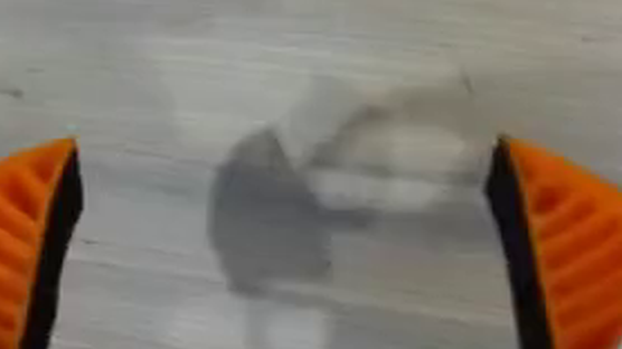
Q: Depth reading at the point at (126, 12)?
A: Looks like 36.2 cm.
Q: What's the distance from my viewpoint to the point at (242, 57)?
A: I'd say 35.8 cm.
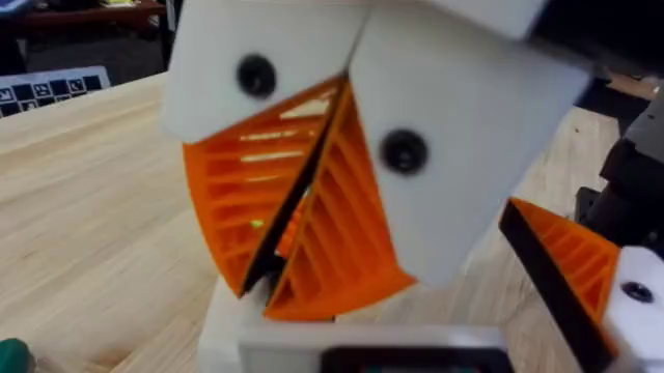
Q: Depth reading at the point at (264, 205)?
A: Looks like 12.8 cm.
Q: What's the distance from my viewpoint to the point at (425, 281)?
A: I'd say 10.8 cm.
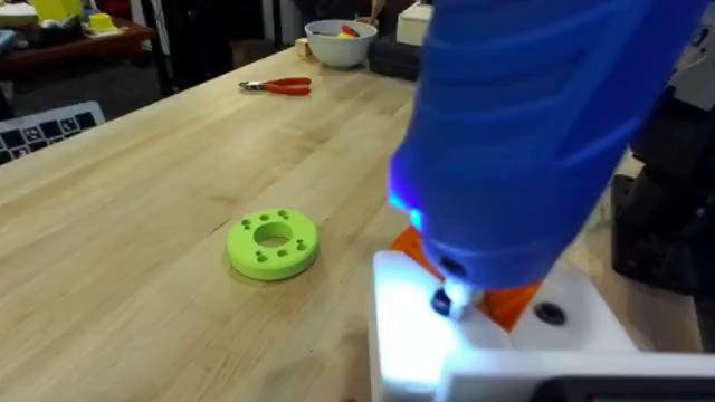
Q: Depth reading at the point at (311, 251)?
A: Looks like 38.5 cm.
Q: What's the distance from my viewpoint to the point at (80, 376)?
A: I'd say 29.6 cm.
